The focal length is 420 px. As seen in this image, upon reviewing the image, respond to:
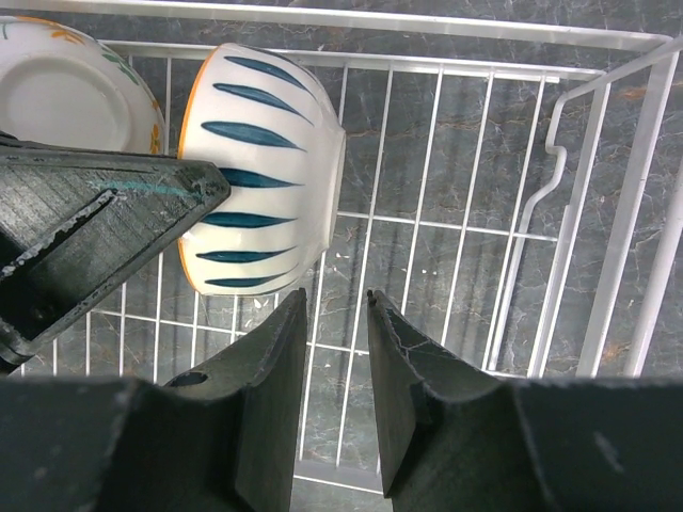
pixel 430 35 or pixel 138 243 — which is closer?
pixel 138 243

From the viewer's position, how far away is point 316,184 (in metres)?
0.165

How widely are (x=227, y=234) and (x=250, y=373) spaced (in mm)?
83

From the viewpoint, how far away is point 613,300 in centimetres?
17.2

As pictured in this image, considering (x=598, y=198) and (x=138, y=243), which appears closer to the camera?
(x=138, y=243)

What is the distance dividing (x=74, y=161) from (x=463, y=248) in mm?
229

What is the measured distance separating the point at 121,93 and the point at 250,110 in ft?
0.295

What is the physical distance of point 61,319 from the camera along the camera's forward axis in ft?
0.417

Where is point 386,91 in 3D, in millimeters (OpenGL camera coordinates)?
(30, 108, -271)

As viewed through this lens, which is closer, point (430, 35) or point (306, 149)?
point (306, 149)

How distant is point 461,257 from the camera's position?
28.4cm

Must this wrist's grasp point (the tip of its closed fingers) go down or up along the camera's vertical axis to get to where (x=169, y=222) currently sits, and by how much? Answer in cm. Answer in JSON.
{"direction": "up", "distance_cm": 2.8}

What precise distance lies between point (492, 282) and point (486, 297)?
11mm

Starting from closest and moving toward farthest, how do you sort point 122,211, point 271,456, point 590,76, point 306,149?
point 271,456 → point 122,211 → point 306,149 → point 590,76

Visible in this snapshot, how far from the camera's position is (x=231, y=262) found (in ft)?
0.516

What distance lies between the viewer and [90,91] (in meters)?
0.186

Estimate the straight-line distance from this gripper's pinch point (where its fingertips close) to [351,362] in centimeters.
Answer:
17.0

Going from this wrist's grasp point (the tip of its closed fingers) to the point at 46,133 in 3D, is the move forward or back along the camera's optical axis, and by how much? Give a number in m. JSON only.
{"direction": "forward", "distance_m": 0.028}

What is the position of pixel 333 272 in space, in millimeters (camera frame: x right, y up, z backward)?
(-6, -11, -299)

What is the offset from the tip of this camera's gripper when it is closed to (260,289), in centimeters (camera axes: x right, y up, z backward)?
(-3.1, 0.4, -2.2)

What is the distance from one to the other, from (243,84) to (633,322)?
28.3 cm

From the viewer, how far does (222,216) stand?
0.483ft

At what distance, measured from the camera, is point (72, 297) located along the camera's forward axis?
13.1 cm

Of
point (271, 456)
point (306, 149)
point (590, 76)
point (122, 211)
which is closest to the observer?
point (271, 456)

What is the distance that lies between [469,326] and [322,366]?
11.1 cm

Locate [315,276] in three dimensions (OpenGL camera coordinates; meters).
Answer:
(-0.019, -0.014, -0.302)

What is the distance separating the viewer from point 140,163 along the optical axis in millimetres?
130
